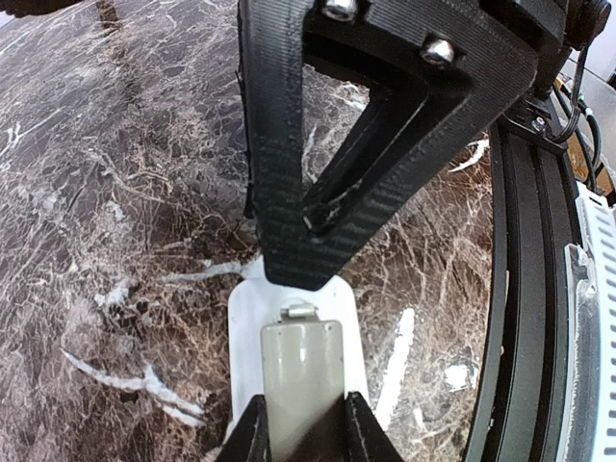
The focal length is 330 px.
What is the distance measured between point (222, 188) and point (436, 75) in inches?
4.99

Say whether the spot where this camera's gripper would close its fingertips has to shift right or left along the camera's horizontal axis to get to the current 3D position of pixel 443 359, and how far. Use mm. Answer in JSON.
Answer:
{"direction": "right", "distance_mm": 61}

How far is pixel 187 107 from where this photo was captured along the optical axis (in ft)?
0.65

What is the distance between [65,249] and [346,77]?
0.15m

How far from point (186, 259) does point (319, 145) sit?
98 millimetres

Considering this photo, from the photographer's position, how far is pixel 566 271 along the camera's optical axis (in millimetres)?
155

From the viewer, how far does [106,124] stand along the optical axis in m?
0.19

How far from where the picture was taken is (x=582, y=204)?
7.07 inches

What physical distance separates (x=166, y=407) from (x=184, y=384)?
0.01 metres

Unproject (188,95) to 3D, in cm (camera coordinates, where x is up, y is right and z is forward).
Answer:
(9.4, -7.7, 20.5)

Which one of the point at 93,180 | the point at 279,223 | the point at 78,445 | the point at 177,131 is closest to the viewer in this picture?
the point at 279,223

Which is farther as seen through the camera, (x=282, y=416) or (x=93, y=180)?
(x=93, y=180)

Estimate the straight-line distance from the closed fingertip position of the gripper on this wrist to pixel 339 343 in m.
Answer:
0.02

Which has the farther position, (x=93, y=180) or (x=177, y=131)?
(x=177, y=131)

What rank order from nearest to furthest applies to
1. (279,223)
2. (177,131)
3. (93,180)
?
(279,223) → (93,180) → (177,131)

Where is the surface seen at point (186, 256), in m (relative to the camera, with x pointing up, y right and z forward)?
(-0.011, -0.052, 0.146)

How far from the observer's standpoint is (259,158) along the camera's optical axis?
0.06 m

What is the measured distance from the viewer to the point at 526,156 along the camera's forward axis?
0.20m

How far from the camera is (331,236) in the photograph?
75mm

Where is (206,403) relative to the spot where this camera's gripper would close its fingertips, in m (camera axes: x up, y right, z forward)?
(-0.013, -0.039, 0.022)

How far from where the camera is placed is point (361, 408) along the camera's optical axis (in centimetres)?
7.9

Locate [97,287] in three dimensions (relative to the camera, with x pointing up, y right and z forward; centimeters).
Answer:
(-2.6, -9.5, 13.3)

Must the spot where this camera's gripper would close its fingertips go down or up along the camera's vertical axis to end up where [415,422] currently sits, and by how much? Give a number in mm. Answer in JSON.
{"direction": "down", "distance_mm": 24}

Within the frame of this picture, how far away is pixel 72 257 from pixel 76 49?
0.25 metres

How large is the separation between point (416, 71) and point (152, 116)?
18.3 cm

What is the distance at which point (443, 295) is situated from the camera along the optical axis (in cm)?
14.5
